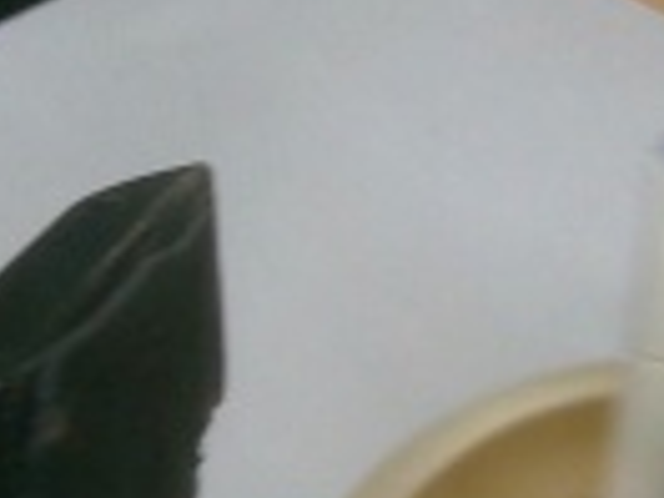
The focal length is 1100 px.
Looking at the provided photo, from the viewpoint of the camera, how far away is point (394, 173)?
330mm

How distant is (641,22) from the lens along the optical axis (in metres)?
0.362

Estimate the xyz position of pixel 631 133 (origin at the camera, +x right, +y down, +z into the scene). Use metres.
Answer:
(0.091, -0.035, 0.323)

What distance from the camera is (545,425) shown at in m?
0.146

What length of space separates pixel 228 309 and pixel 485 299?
0.069 metres

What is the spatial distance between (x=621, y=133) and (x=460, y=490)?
0.204 metres

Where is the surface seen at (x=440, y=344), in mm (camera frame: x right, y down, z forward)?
(28, 24, 281)

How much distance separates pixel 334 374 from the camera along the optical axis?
0.922 feet

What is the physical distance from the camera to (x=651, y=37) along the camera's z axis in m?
0.355

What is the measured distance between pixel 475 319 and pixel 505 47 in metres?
0.120

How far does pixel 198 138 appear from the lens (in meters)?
0.358

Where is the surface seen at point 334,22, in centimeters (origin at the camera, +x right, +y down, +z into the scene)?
(0.2, -8.1, 39.2)

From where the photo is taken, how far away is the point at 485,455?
0.145 m

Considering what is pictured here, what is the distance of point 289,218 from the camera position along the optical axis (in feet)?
1.065

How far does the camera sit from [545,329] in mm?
278
